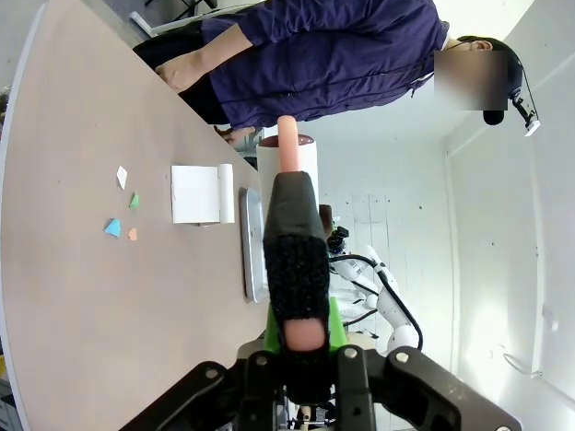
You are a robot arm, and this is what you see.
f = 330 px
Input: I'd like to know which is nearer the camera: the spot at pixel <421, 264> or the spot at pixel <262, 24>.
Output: When the spot at pixel <421, 264> and the spot at pixel <262, 24> are compared by distance to the camera, the closer is the spot at pixel <262, 24>.
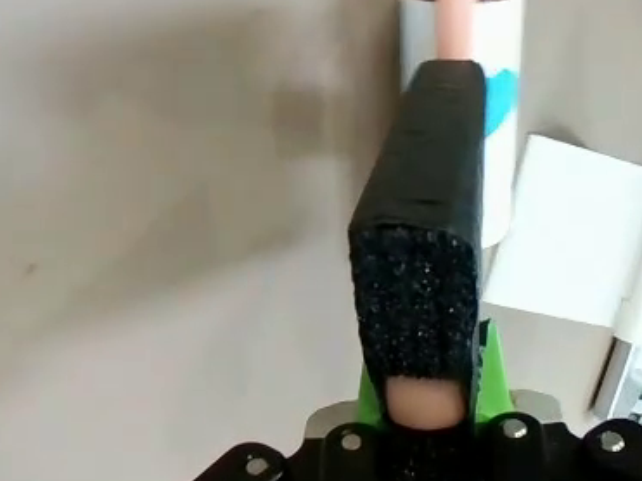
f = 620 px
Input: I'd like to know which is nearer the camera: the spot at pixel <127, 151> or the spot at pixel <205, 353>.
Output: When the spot at pixel <127, 151> and the spot at pixel <205, 353> are compared by distance to the camera, the closer is the spot at pixel <127, 151>.
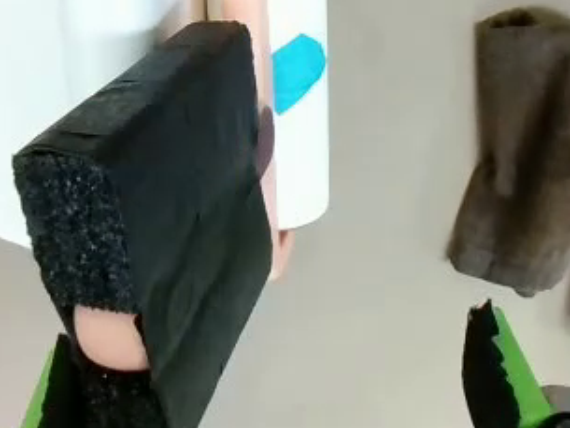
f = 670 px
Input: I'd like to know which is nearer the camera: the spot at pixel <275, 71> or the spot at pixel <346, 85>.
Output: When the spot at pixel <275, 71> and the spot at pixel <346, 85> are compared by distance to the camera, the closer is the spot at pixel <275, 71>.
